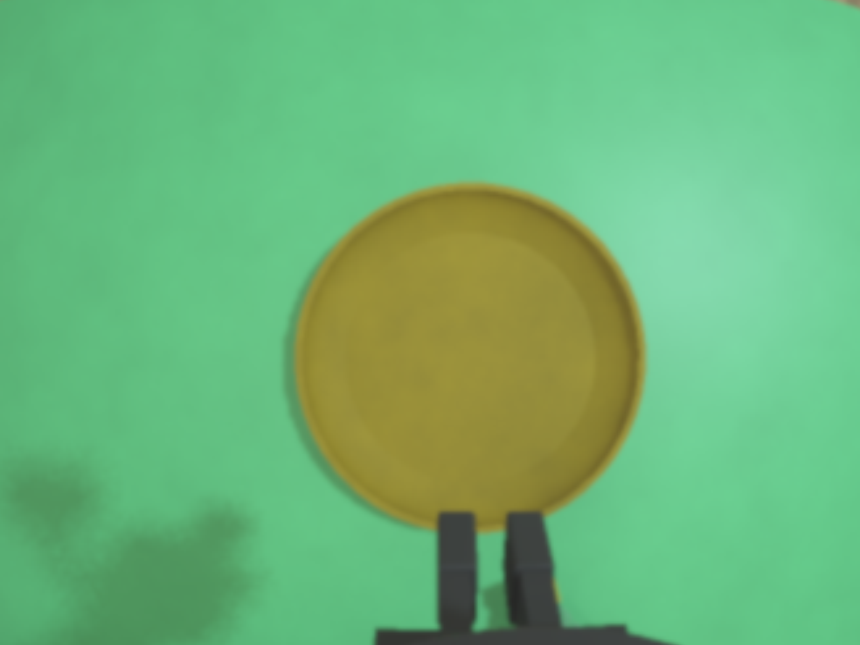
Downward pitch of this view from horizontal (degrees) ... 87°
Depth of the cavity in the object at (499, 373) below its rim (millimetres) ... 21 millimeters
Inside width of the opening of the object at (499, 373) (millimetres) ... 200 millimeters
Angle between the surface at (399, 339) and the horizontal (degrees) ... 0°
